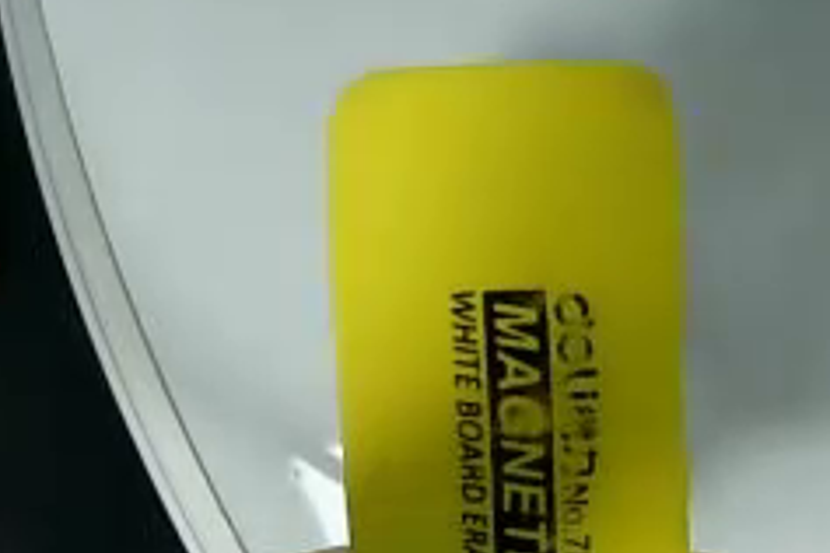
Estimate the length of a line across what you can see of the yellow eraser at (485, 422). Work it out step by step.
True size ~ 4.3 cm
Opposite edges: (346, 428), (682, 414)
Size in the image = sqrt((682 - 346)**2 + (428 - 414)**2) = 336 px
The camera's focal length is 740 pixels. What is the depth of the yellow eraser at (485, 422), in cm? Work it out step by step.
Depth = focal length * true size / size in the image = 740 * 4.3 / 336 = 9.5 cm
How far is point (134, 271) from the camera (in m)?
0.183
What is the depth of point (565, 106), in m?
0.095
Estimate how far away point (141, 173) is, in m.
0.183
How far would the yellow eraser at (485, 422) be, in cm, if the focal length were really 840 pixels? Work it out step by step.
Depth = focal length * true size / size in the image = 840 * 4.3 / 336 = 10.8 cm
